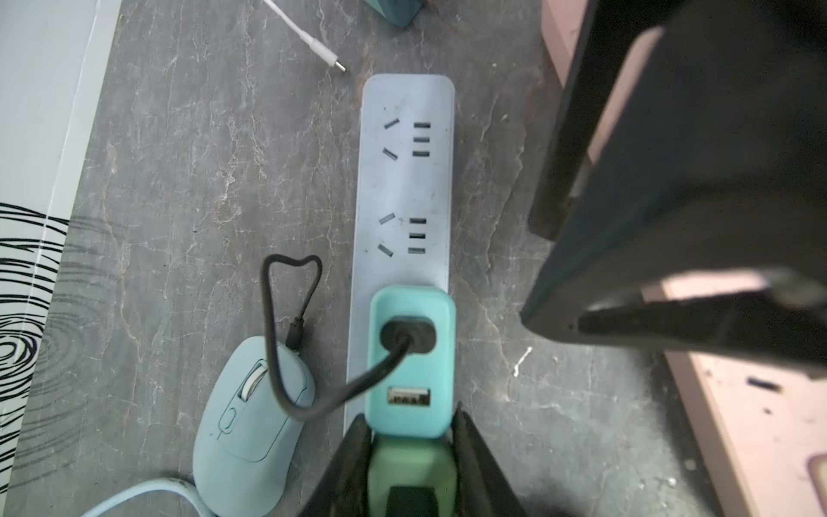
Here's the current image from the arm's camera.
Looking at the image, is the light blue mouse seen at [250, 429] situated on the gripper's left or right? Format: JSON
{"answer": "left"}
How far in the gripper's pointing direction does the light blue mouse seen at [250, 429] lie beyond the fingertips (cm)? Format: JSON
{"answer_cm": 3.9}
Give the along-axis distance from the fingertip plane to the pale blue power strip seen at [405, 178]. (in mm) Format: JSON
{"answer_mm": 66}
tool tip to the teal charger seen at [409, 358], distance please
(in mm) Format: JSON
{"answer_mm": 34}
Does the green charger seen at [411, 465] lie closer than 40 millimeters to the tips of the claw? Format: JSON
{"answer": true}
